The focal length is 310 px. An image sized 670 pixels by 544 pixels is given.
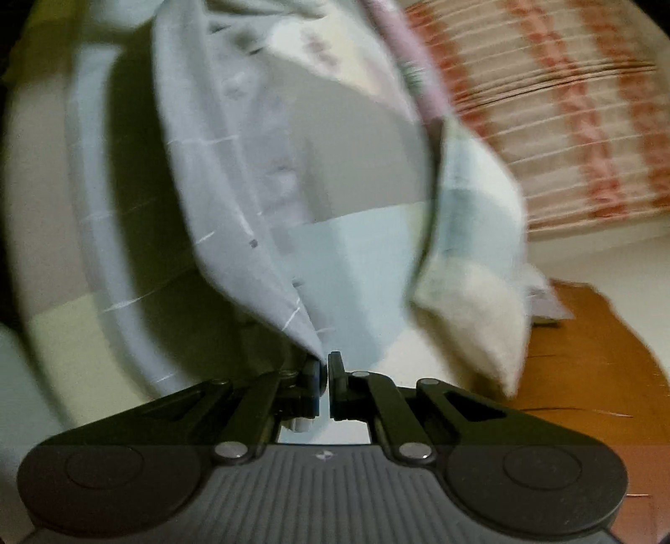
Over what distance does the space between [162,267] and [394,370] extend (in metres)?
0.300

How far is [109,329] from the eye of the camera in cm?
13.4

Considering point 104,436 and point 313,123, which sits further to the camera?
point 313,123

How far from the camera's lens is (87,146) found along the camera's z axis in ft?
0.430

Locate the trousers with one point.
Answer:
(235, 184)

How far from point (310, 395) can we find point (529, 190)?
2.541 metres

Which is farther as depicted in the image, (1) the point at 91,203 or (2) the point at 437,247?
(2) the point at 437,247

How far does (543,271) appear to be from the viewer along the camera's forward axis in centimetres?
210.6

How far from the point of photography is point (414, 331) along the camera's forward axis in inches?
17.95

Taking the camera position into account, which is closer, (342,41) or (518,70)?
(342,41)

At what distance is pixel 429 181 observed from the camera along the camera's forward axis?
713mm

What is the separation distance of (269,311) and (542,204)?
2.537 meters

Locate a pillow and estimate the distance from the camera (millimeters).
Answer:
[473, 260], 486 millimeters

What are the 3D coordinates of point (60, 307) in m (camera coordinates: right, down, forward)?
(-0.133, 0.010, 0.114)

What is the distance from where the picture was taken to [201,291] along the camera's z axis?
18.5cm

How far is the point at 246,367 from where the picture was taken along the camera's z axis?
19.6 centimetres

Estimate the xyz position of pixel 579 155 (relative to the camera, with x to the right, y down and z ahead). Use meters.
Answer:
(1.901, -0.999, 1.614)

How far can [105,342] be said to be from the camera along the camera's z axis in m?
0.131

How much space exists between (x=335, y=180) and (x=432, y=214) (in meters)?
0.381
